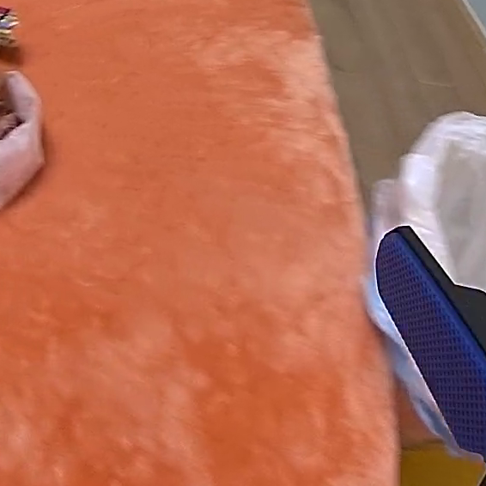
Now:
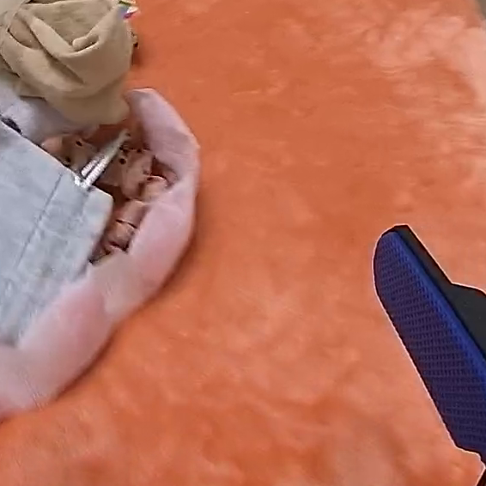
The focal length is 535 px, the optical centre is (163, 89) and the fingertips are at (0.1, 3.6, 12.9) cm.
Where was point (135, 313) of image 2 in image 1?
out of view
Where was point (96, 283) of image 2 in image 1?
out of view
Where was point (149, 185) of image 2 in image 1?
[10, 131]
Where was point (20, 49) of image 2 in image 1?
out of view
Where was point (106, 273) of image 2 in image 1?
out of view
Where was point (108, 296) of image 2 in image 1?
out of view
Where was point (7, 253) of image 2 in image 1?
out of view
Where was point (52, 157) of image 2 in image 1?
out of view
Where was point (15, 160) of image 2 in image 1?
out of view
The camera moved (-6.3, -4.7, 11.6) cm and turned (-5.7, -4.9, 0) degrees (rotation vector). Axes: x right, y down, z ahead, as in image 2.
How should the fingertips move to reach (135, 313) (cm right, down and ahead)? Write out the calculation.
Match in image 1: out of view, so can't triangulate
Depth by eye ≈ 20.4 cm
Right of the camera ≈ -1.1 cm
Down from the camera ≈ 9.1 cm
From the fingertips = (right, down, depth) - fingertips = (-1.1, 9.1, 20.4) - (0.1, 3.6, 12.9) = (-1.2, 5.5, 7.5) cm
Would closing now pinch that exact spot? no
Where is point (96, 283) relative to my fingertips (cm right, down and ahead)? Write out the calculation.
Match in image 1: out of view, so can't triangulate
Depth by eye ≈ 18.2 cm
Right of the camera ≈ -2.4 cm
Down from the camera ≈ 7.0 cm
From the fingertips = (right, down, depth) - fingertips = (-2.4, 7.0, 18.2) - (0.1, 3.6, 12.9) = (-2.5, 3.4, 5.3) cm
Would closing now pinch that exact spot? no
